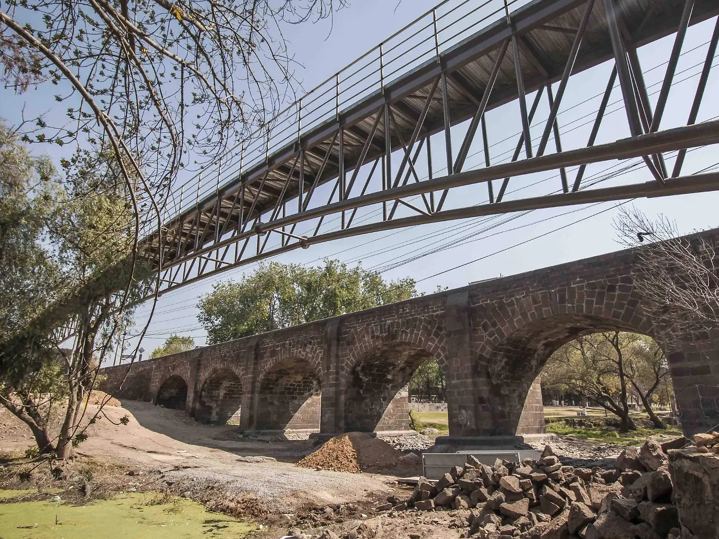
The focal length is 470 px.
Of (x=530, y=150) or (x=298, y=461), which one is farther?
(x=298, y=461)

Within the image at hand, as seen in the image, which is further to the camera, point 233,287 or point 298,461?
point 233,287

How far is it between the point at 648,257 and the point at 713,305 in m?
1.52

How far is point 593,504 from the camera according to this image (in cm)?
550

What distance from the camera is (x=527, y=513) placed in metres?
5.59

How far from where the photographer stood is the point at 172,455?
13.7m

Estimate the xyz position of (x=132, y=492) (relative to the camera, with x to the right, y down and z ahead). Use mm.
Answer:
(-4038, 3991, 8578)

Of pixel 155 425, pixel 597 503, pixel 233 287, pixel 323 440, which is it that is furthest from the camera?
pixel 233 287

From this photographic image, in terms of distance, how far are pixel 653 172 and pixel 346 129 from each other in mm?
4044

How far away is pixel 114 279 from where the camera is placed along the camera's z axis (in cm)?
872

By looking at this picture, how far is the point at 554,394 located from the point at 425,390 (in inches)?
556

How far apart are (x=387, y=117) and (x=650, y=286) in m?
6.27

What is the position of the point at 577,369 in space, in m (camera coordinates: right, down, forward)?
(10.47, 4.81, 21.97)

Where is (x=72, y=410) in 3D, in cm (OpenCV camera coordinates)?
(-622, 308, 1053)

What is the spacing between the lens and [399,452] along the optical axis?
13.4 m

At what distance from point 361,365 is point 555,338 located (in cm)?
643

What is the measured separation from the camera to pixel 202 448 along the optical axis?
1578 cm

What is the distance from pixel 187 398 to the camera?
23.7 metres

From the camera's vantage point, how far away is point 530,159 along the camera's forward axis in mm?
3997

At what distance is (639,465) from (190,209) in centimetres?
882

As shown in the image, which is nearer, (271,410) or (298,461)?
(298,461)

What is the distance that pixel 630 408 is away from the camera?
3212cm

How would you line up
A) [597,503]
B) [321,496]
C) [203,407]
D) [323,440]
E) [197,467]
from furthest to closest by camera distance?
[203,407]
[323,440]
[197,467]
[321,496]
[597,503]
